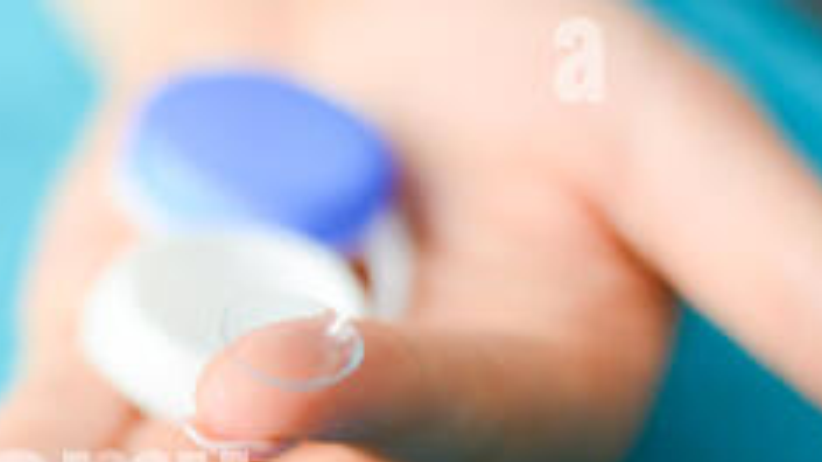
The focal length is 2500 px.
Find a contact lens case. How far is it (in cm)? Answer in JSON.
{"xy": [239, 229], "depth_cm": 28.2}
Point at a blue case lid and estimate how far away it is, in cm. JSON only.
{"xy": [257, 159], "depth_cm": 28.8}
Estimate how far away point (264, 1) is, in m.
0.335
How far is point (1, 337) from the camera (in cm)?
31.1
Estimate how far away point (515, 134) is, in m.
0.285
